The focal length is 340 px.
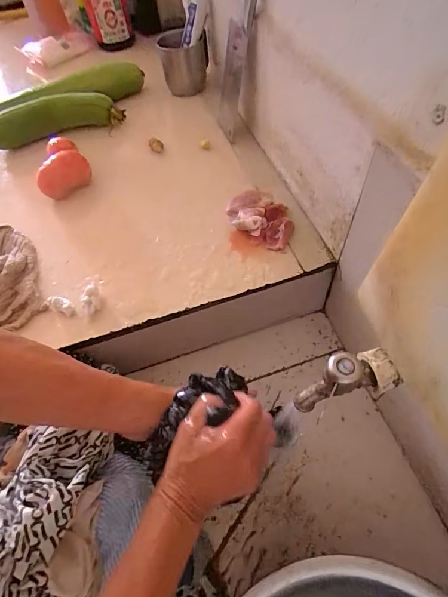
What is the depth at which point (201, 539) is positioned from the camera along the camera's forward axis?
45.7 centimetres

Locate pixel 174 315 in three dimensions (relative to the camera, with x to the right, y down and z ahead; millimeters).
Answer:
(-72, 24, 494)

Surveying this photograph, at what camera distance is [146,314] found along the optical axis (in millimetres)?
485

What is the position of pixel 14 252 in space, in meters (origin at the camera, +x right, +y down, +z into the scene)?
(-0.345, -0.076, 0.567)

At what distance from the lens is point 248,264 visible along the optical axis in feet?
1.717

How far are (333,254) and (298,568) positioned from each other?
0.390 m

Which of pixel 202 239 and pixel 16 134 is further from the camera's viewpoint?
pixel 16 134

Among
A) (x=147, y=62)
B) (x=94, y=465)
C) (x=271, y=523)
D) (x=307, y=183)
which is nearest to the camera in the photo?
(x=94, y=465)

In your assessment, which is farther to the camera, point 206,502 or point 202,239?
point 202,239

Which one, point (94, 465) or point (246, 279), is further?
point (246, 279)

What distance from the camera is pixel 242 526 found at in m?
0.463

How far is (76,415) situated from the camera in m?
0.331

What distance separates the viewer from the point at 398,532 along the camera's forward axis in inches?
17.24

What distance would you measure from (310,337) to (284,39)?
1.697ft

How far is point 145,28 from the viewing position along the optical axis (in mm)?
1060

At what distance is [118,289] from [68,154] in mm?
312

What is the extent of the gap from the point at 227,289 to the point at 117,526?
31.4cm

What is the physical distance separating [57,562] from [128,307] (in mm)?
292

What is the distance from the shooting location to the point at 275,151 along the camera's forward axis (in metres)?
0.620

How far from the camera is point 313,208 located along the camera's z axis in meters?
0.527

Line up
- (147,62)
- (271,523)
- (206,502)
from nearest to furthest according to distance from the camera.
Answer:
(206,502) → (271,523) → (147,62)

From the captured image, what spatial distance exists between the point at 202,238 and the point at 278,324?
0.199 meters

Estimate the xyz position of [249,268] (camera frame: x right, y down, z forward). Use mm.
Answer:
(38, -45, 519)
